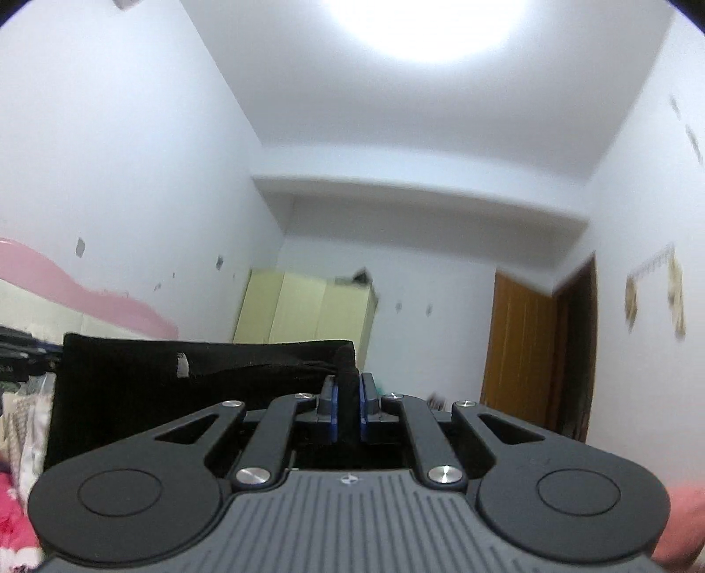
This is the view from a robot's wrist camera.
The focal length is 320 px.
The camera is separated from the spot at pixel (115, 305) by 1.338m.
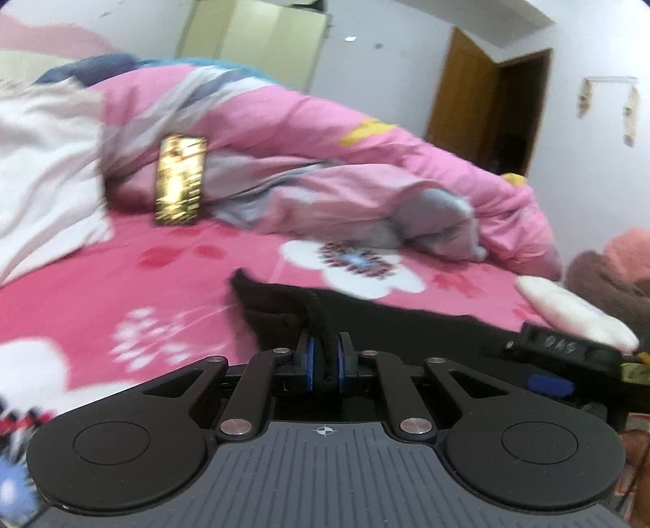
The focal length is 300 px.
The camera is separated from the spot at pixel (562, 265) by 0.699m.
